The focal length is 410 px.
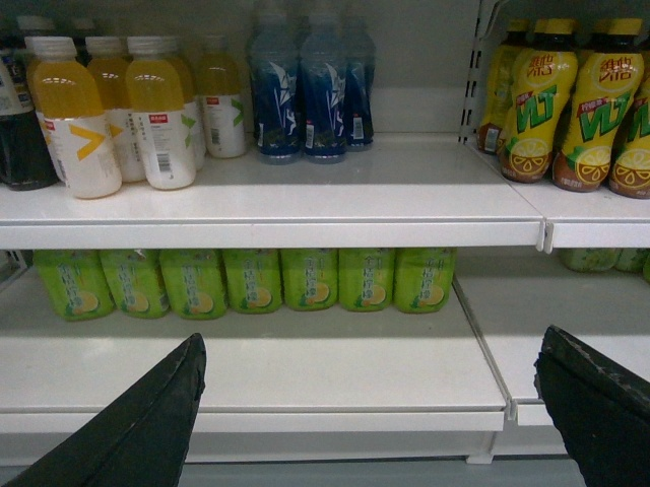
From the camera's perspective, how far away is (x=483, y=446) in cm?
63.6

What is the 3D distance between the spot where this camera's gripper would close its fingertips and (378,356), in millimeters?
567

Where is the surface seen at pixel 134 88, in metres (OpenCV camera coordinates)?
(-0.238, -0.195, 0.489)

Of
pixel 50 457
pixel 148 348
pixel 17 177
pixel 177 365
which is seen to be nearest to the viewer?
pixel 50 457

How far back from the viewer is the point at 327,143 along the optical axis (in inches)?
25.12

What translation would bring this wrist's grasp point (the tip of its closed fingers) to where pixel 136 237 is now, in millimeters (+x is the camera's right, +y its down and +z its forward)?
(-235, -36, 368)

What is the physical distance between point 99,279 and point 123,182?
0.677 ft

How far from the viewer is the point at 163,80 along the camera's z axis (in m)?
0.489

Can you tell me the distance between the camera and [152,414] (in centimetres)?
7.4

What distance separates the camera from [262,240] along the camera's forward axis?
0.475 m

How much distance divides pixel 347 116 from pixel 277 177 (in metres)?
0.171

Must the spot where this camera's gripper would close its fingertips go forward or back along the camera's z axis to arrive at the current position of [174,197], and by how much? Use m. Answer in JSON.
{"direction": "forward", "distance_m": 0.426}

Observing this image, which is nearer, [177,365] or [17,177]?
[177,365]

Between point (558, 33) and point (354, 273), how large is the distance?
1.416 ft

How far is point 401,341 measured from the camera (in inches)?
26.52

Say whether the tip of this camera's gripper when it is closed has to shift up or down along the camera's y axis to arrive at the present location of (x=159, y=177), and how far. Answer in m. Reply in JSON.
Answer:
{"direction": "up", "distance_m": 0.118}

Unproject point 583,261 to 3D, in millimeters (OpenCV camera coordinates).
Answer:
(516, 24, 830)

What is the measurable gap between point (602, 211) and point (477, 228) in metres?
0.167

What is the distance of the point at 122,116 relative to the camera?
0.528m

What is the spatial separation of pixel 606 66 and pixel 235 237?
1.576 feet

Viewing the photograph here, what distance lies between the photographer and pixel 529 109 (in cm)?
53.3

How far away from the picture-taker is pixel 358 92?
0.657 meters

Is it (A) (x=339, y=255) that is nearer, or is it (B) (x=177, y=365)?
(B) (x=177, y=365)

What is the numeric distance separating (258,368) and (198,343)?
21.84 inches

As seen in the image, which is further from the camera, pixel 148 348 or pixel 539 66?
pixel 148 348

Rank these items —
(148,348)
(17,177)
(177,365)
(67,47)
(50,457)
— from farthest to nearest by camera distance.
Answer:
(148,348)
(17,177)
(67,47)
(177,365)
(50,457)

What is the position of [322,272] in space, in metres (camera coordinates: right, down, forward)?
(-0.016, 0.039, 0.692)
